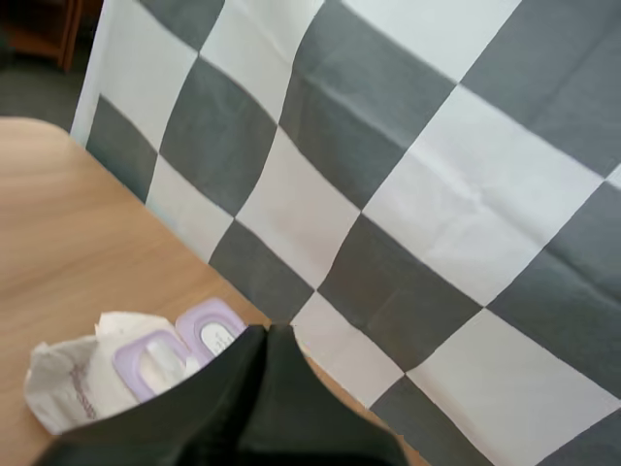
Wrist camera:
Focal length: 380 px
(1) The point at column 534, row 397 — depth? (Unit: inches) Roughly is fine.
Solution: About 14 inches.
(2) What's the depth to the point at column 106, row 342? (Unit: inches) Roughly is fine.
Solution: That's 11 inches.
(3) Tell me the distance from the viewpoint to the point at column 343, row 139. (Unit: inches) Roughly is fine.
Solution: Around 14 inches.
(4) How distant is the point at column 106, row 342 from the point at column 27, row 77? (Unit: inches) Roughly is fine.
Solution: About 71 inches, straight-line.
